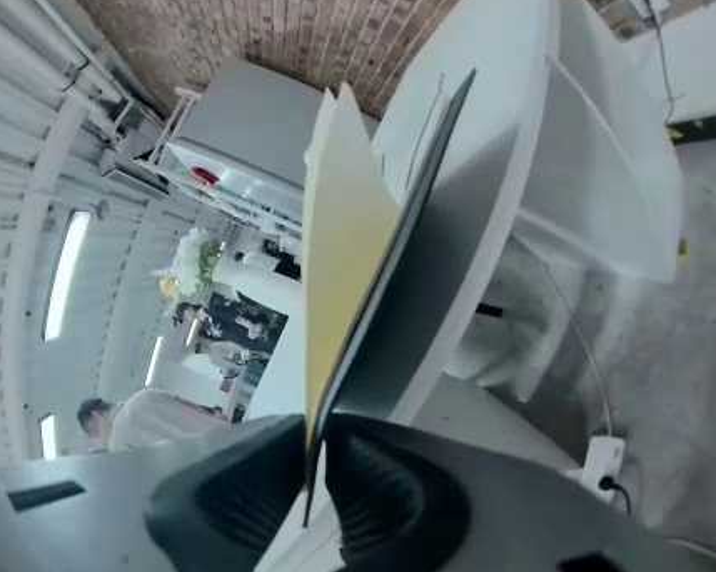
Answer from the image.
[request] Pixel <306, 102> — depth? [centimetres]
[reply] Estimated at 99.5 cm.
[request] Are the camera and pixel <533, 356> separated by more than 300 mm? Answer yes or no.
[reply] Yes
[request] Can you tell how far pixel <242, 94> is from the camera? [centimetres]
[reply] That's 90.0 cm.
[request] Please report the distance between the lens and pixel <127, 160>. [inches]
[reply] Pixel <127, 160> sits about 65.2 in away.
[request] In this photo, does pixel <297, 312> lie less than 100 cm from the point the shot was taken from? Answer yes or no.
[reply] Yes
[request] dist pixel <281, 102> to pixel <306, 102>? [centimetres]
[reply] I'd say 11.6 cm.
